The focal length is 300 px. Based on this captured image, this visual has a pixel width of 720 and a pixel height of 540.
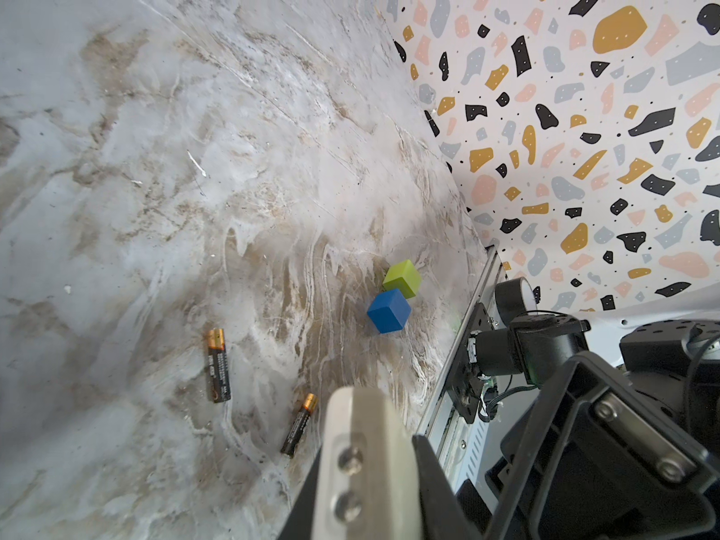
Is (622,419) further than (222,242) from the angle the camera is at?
No

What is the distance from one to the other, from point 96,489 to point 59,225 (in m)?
0.12

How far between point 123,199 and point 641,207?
0.76 m

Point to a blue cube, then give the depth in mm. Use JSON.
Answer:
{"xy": [389, 311], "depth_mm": 303}

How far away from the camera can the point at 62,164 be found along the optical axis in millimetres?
174

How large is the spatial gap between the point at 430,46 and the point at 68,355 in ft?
2.28

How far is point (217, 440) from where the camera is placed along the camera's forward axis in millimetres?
188

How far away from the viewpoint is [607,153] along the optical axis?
54.2cm

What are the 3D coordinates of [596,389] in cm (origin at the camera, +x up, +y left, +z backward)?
(-4.2, -9.0, -11.0)

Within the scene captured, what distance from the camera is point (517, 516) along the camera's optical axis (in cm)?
8.9

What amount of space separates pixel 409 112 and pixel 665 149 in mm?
438

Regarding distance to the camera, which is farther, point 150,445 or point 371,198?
point 371,198

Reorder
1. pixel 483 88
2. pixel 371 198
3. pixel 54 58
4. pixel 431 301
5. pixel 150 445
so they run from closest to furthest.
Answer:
1. pixel 150 445
2. pixel 54 58
3. pixel 371 198
4. pixel 431 301
5. pixel 483 88

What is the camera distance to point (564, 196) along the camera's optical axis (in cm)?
59.8

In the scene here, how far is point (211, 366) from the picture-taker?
7.78 inches

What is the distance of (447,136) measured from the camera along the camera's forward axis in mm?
654

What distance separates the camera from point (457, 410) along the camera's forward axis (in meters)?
0.39

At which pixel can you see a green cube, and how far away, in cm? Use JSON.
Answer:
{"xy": [402, 279], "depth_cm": 33.4}

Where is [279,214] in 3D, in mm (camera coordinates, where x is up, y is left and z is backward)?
(44, 70, -270)
